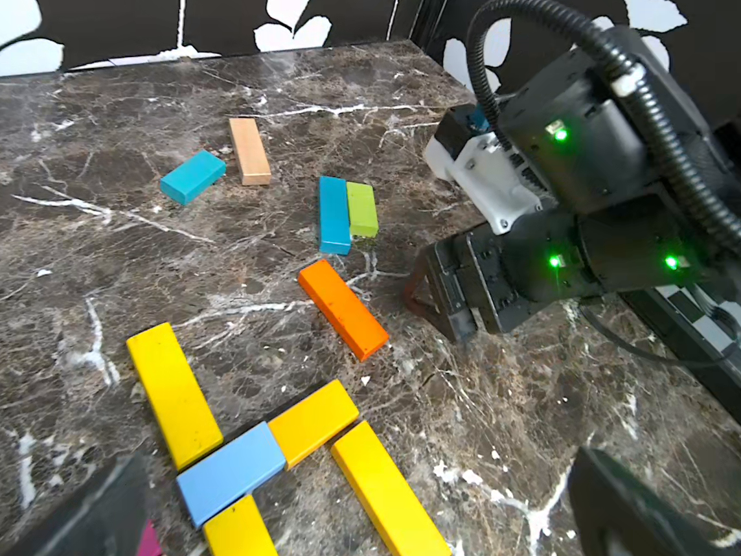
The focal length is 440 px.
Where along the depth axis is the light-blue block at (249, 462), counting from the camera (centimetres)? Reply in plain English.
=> The light-blue block at (249, 462) sits 27.4 centimeters from the camera.
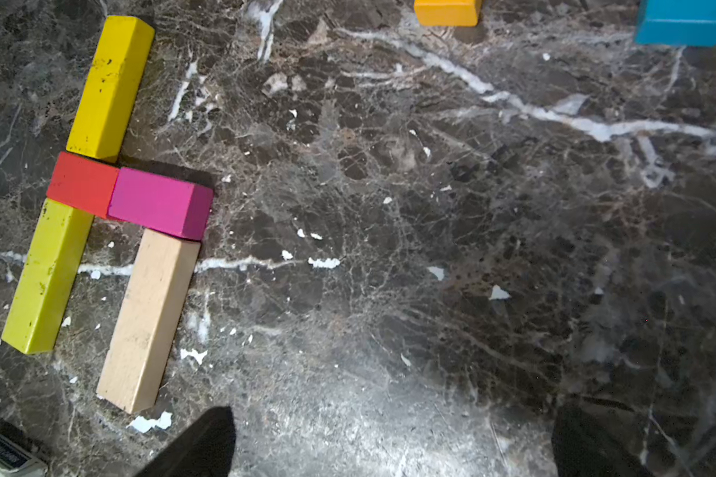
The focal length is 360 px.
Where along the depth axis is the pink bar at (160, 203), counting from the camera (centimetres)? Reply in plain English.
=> The pink bar at (160, 203) sits 20.3 centimeters from the camera.
